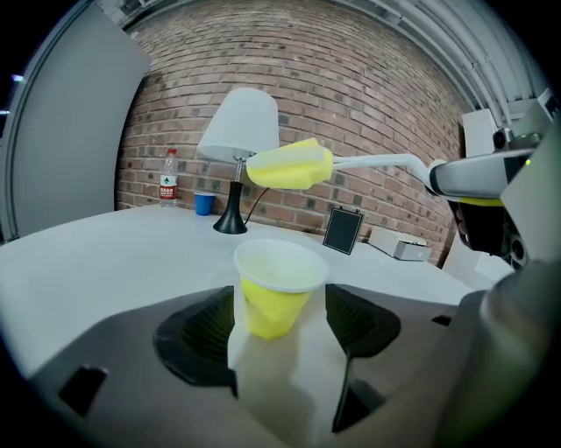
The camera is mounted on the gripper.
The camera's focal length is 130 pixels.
Question: Tell me how far it is between the point at (x=280, y=212) and the point at (x=376, y=152). [cm] Reply in plain English.
Answer: Straight-line distance, the point at (x=280, y=212) to the point at (x=376, y=152): 48.0 cm.

Question: nearer the camera? the point at (x=347, y=208) or the point at (x=352, y=227)
Reply in plain English.
Answer: The point at (x=347, y=208) and the point at (x=352, y=227) differ in depth, and the closer of them is the point at (x=352, y=227).

Question: Estimate the distance between the camera and the point at (x=280, y=212). [cm] Reply in plain English.
Answer: The point at (x=280, y=212) sits 49.4 cm from the camera.

Question: What depth would a depth sensor at the camera report for the point at (x=292, y=107)? [cm] Reply in plain English.
Answer: The camera sees the point at (x=292, y=107) at a depth of 40.5 cm.

Question: How much farther into the scene does the point at (x=280, y=112) lie than the point at (x=341, y=229)? [cm] Reply in plain English.
Answer: The depth gap between the point at (x=341, y=229) and the farther point at (x=280, y=112) is 5.9 cm.

Question: Tell me if the point at (x=376, y=152) is beyond 20 cm from the camera. Write 1 for yes and 0 for no.
Answer: 1

Question: how far the point at (x=347, y=208) from the point at (x=352, y=227)
[cm] Reply in plain English.
Answer: The direct distance between the point at (x=347, y=208) and the point at (x=352, y=227) works out to 20.1 cm.

